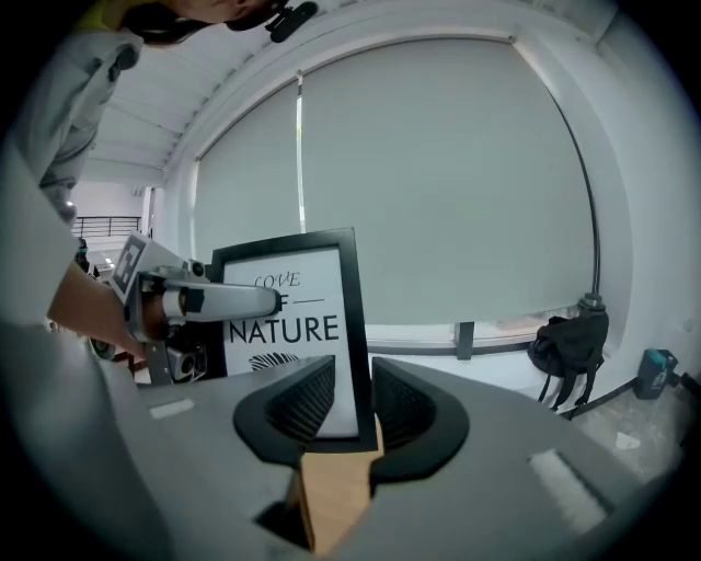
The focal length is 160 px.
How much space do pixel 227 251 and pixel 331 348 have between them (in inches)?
5.74

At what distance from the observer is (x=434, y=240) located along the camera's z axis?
72.0 centimetres

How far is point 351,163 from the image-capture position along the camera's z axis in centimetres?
79.9

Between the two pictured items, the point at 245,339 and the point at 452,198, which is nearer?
the point at 245,339

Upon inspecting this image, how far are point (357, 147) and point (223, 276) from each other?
0.964 m

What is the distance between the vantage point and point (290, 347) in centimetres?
13.7

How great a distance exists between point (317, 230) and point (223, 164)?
1.425 meters

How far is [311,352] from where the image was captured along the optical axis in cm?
13.5

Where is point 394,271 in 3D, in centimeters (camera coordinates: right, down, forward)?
(21.0, -3.2, 80.3)

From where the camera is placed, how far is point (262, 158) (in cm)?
102.5

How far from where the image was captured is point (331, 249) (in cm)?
15.0

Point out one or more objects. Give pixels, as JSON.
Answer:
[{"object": "shaded window", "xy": [438, 185]}]

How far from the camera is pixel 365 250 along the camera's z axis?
84.0cm

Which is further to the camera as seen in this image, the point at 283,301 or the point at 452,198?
the point at 452,198

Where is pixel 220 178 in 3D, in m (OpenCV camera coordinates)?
(-1.328, -1.006, 1.254)

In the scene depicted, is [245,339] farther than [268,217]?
No

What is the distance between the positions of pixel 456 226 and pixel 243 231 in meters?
1.460

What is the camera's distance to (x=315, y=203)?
903mm
